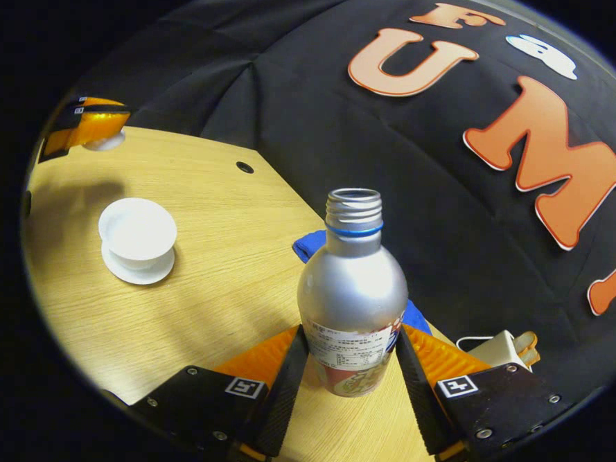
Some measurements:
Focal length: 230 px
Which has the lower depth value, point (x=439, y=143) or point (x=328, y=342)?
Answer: point (x=328, y=342)
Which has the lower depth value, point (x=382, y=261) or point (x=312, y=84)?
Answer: point (x=382, y=261)
